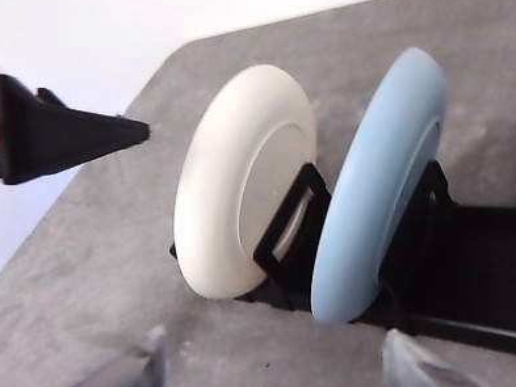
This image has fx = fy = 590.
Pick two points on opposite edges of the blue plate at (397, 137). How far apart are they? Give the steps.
Actual size: about 18.0 cm
Edge pixels: (322, 321), (431, 58)
Apparent size = sqrt((431 - 322)^2 + (321 - 58)^2) = 285 px
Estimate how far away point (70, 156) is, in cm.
38.0
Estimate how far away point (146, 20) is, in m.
1.079
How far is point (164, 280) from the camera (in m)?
0.659
